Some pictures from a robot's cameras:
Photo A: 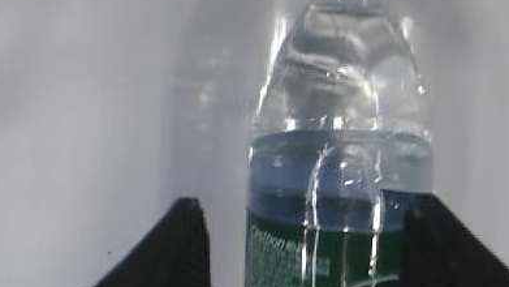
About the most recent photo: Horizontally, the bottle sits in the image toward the right.
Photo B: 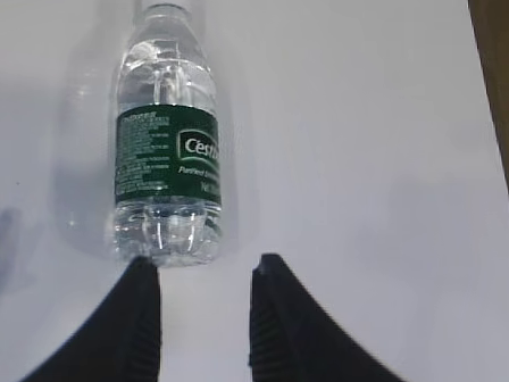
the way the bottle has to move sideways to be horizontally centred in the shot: right.
